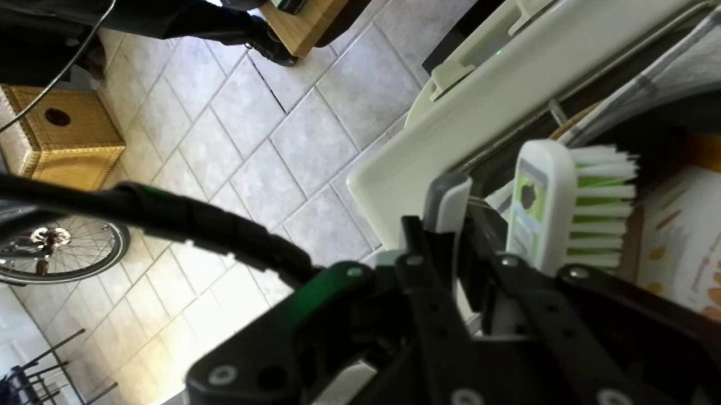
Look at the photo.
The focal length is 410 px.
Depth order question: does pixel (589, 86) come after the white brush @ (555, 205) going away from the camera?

yes

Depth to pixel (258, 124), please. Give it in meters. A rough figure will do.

Pixel (258, 124) sits about 1.64 m away.

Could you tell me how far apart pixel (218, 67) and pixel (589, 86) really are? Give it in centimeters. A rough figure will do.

About 166 cm apart.

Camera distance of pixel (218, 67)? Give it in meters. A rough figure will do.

I'd say 1.69 m.

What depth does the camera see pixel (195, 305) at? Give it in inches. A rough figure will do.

Roughly 81 in from the viewpoint.

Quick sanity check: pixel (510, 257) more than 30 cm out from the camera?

no

